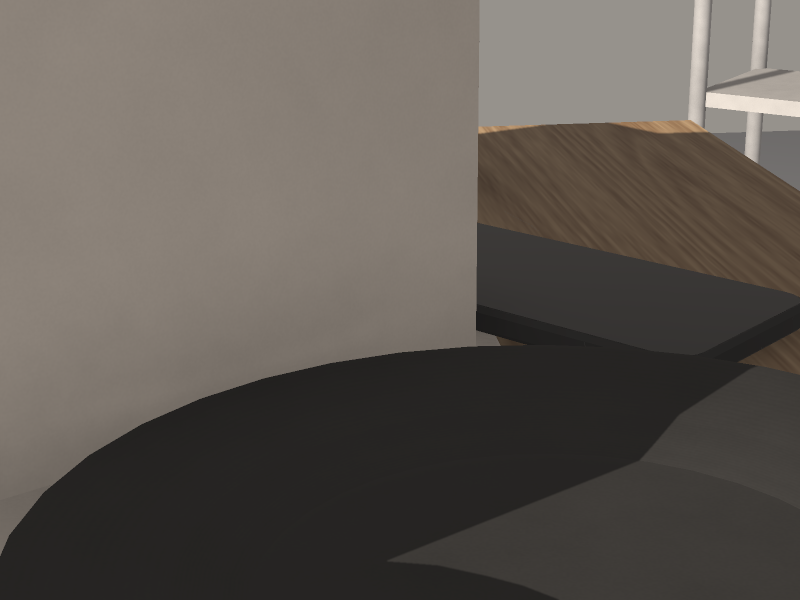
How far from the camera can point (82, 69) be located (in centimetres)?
32.3

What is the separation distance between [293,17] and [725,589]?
167mm

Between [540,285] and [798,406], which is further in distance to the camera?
[540,285]

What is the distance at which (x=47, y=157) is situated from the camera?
0.323 metres

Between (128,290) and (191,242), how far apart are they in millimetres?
19

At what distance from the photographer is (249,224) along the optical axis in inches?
14.24

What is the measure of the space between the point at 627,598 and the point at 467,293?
14.5cm

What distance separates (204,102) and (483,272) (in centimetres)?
15.0

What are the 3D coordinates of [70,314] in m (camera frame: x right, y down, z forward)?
(-0.075, 0.003, 0.336)

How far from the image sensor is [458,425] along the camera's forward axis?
356 millimetres

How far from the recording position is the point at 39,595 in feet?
0.885

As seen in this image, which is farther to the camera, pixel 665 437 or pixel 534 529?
pixel 665 437

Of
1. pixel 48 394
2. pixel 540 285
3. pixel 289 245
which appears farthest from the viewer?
pixel 540 285

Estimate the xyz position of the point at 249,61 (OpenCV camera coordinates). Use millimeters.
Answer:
(-36, -57, 350)

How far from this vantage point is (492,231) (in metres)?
0.516

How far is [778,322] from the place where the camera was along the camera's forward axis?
428mm

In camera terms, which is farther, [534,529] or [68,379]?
[68,379]

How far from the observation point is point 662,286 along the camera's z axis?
0.456m

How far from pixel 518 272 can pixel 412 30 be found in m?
0.115

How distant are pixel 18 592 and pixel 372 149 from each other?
157 millimetres

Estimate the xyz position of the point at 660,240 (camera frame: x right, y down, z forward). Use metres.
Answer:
(0.095, -0.022, 0.538)

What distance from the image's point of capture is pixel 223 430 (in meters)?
0.343

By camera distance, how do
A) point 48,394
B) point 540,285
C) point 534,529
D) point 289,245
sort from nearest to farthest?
1. point 534,529
2. point 48,394
3. point 289,245
4. point 540,285
